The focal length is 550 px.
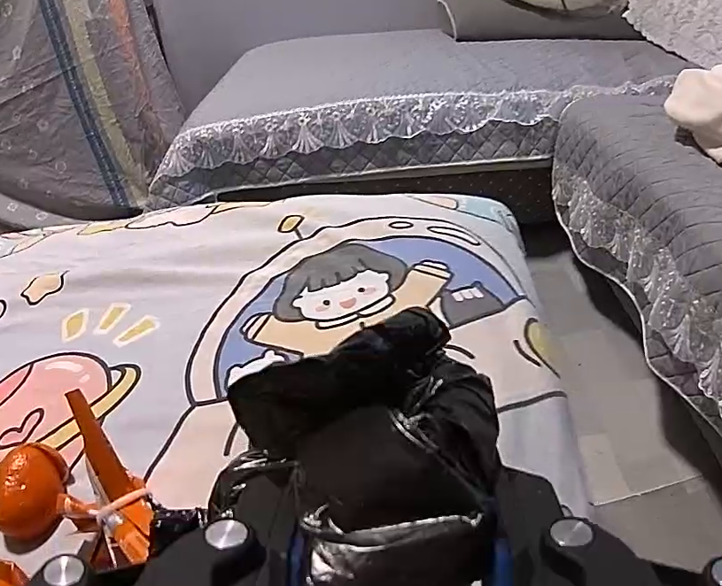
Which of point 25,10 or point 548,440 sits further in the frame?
point 25,10

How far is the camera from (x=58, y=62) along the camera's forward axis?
1.456 metres

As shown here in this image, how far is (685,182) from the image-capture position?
75.5cm

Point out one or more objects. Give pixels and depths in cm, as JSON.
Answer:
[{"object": "black bag", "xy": [374, 452], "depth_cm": 8.9}]

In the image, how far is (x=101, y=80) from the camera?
1.516 meters

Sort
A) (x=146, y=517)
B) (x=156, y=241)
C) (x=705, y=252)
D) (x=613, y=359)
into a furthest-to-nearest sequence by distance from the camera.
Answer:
(x=613, y=359) > (x=705, y=252) > (x=156, y=241) > (x=146, y=517)

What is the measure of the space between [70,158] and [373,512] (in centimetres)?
192.3

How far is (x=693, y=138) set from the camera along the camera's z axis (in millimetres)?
868

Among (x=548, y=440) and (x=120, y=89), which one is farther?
(x=120, y=89)

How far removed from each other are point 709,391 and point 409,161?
0.831 m

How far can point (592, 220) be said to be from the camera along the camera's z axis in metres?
1.011

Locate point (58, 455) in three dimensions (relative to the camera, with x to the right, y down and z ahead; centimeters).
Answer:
(-19.3, 10.2, 29.6)

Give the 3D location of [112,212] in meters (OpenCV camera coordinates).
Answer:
(-0.886, -0.284, 1.777)

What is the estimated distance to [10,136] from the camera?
1.572 m

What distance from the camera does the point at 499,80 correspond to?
4.125 feet

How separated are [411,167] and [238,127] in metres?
0.416

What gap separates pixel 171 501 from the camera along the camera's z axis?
0.912 feet

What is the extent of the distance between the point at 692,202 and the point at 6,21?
1.951 metres
